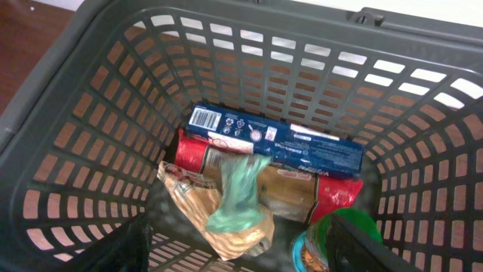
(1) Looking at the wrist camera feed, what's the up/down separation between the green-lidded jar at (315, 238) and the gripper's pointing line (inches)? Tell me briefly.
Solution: Go 6.5 inches down.
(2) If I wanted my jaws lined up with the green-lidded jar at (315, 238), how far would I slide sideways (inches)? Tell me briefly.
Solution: It comes to 3.6 inches right.
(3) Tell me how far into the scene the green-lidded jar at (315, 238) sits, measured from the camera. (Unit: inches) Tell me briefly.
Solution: Close to 11.6 inches.
